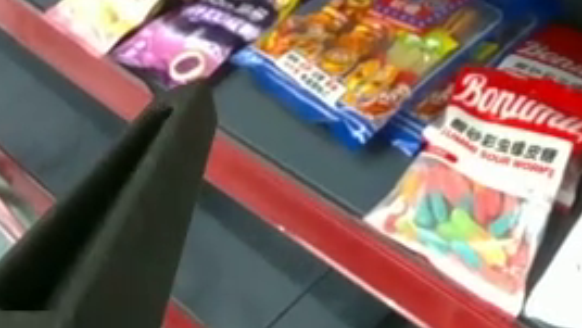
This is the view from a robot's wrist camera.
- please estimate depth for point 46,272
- About 3.7 in
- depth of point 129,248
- About 3.9 in
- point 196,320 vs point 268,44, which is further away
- Point 196,320
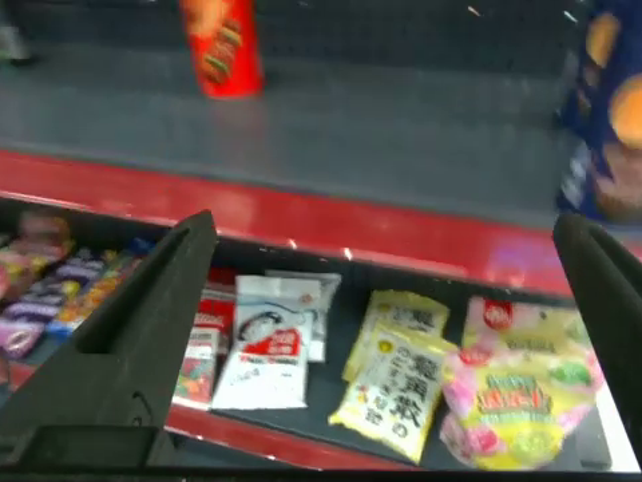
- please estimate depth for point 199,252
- About 4.7 in
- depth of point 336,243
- About 12.4 in
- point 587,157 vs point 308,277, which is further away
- Point 308,277
